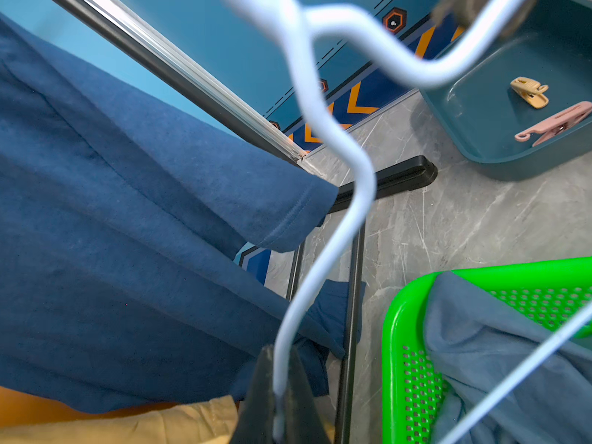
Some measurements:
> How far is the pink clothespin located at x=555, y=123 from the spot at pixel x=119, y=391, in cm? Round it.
61 centimeters
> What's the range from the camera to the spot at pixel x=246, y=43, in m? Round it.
0.56 meters
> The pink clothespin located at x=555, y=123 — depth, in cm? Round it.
30 centimeters
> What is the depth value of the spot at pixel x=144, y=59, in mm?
318 millimeters
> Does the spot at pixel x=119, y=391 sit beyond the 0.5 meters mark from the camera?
no
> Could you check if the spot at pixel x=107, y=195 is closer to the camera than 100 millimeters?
no
